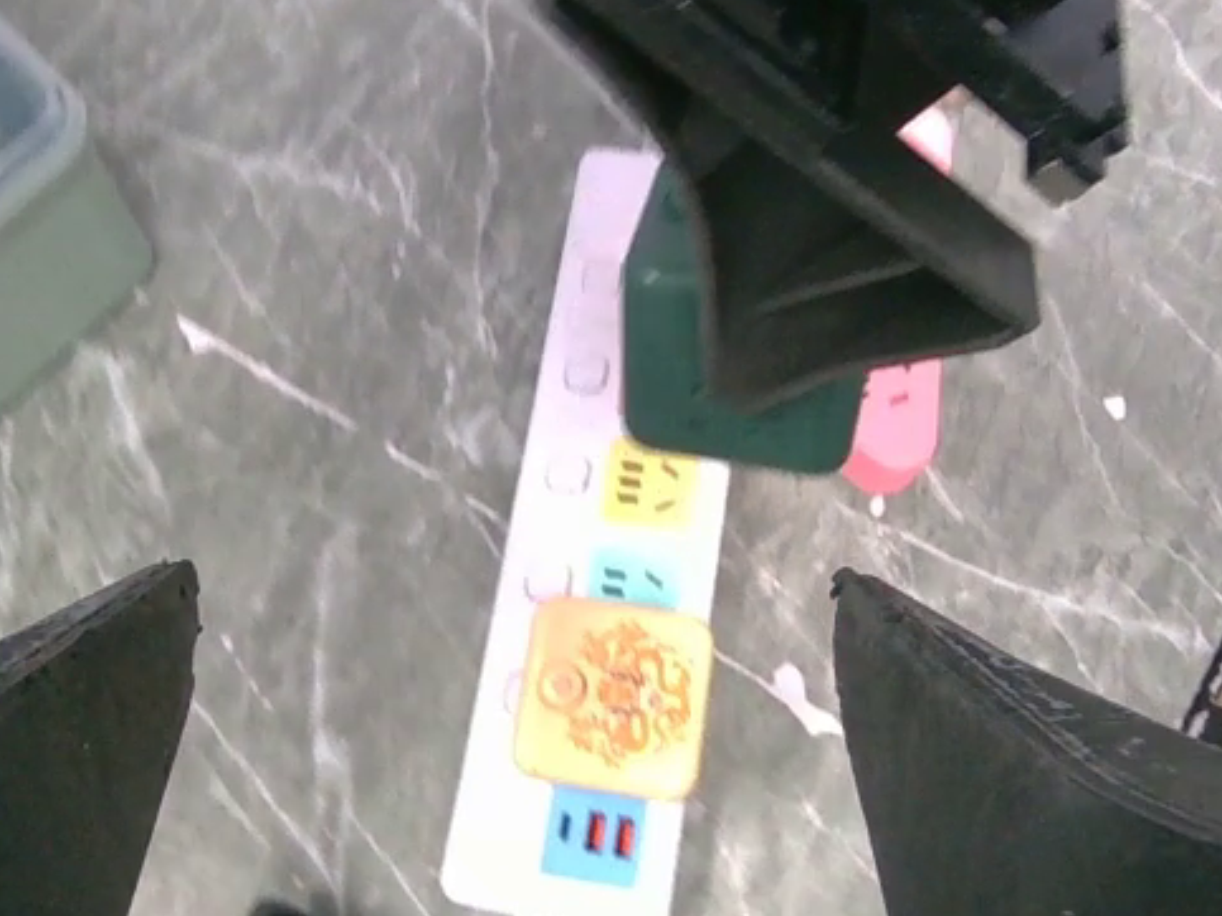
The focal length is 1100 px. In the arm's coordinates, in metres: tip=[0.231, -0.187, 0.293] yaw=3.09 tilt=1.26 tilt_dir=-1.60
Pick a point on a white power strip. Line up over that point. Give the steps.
White power strip: at (585, 550)
Going straight down, the gripper lands at: (589, 755)
Error right in the image ≈ -0.004 m
Error up in the image ≈ 0.080 m
Image right, in the arm's axes = (cos(yaw), sin(yaw)) = (cos(3.09), sin(3.09)) = (-0.999, 0.052)
Image up, in the arm's axes = (-sin(yaw), cos(yaw)) = (-0.052, -0.999)
Move = error right × image right + error up × image up = -0.004 × (-0.999, 0.052) + 0.080 × (-0.052, -0.999) = (0.000, -0.080) m
Goal = tip + move = (0.231, -0.187) + (0.000, -0.080) = (0.231, -0.267) m
Length of the move = √(0.000² + (-0.080)²) = 0.080 m
Lined up before the move (within 0.02 m)? 0.080 ≥ 0.02, so no
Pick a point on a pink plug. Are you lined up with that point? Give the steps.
Pink plug: at (896, 416)
Going straight down, the gripper lands at: (589, 755)
Error right in the image ≈ 0.107 m
Error up in the image ≈ 0.119 m
Image right, in the arm's axes = (cos(yaw), sin(yaw)) = (cos(3.09), sin(3.09)) = (-0.999, 0.052)
Image up, in the arm's axes = (-sin(yaw), cos(yaw)) = (-0.052, -0.999)
Move = error right × image right + error up × image up = 0.107 × (-0.999, 0.052) + 0.119 × (-0.052, -0.999) = (-0.113, -0.113) m
Goal = tip + move = (0.231, -0.187) + (-0.113, -0.113) = (0.118, -0.300) m
Length of the move = √((-0.113)² + (-0.113)²) = 0.160 m
Lined up (within 0.02 m)? 0.160 ≥ 0.02, so no
